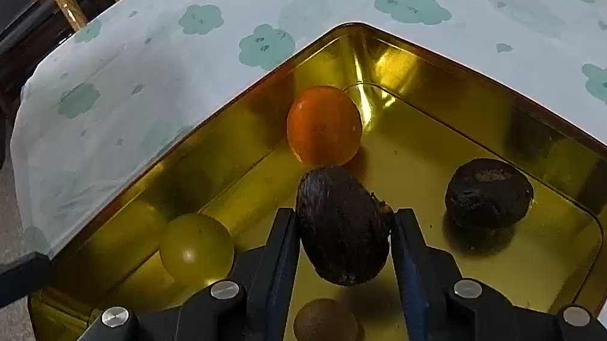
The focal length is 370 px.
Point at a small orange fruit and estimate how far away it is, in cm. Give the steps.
Pixel: (324, 125)
Endpoints: (286, 126), (362, 126)
Apparent size = 362 - 286 = 76 px
Actual size ≈ 3.7 cm
Depth = focal length × actual size / apparent size = 370 × 3.7 / 76 = 18.0 cm
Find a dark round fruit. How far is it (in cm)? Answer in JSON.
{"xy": [488, 195], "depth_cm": 14.4}
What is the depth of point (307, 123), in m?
0.174
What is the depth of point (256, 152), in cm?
20.3
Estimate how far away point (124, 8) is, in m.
0.409
